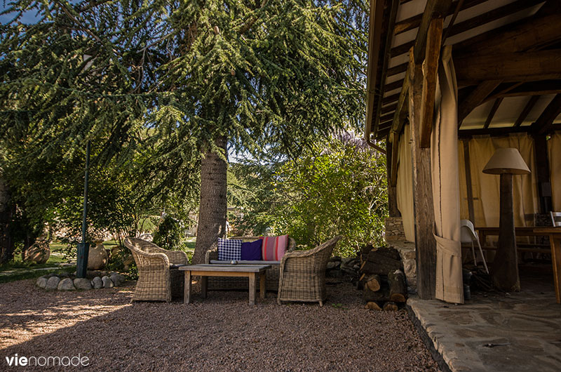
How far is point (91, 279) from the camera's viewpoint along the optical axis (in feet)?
19.7

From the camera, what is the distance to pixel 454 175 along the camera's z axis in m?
3.11

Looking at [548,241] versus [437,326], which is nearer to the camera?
[437,326]

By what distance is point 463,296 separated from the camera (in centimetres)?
307

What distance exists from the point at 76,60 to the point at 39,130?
1175 millimetres

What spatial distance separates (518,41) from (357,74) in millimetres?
3665

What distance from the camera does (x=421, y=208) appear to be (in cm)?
342

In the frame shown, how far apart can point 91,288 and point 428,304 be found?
195 inches

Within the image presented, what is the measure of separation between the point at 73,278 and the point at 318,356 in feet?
16.4

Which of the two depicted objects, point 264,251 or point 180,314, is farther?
point 264,251

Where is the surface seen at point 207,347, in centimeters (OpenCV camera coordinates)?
(-56, 124, 281)

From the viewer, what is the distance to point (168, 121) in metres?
4.58

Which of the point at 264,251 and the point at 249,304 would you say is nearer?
the point at 249,304

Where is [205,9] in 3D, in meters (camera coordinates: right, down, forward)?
(-1.03, -2.40, 4.98)

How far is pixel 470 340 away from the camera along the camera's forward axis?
2250 mm

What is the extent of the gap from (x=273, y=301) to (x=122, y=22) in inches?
188

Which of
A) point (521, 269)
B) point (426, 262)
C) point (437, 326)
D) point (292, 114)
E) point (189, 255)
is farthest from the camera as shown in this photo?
point (189, 255)

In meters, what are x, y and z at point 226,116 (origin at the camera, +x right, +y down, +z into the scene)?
(-0.81, -1.05, 5.50)

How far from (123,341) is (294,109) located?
4397mm

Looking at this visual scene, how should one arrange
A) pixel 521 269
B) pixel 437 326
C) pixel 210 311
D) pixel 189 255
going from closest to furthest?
1. pixel 437 326
2. pixel 210 311
3. pixel 521 269
4. pixel 189 255

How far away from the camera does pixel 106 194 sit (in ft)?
22.5

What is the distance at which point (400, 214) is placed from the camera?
22.9ft

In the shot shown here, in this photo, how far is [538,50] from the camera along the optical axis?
3291 mm
